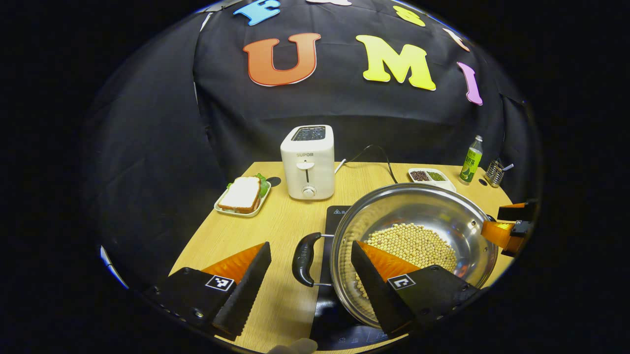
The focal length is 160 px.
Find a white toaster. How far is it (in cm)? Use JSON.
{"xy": [307, 146], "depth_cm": 31.1}
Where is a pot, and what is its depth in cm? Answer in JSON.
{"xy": [416, 203], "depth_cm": 21.7}
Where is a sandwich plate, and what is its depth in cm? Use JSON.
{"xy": [226, 212], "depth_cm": 32.7}
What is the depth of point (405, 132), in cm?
53.3
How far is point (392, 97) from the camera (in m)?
0.464
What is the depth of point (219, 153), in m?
0.613
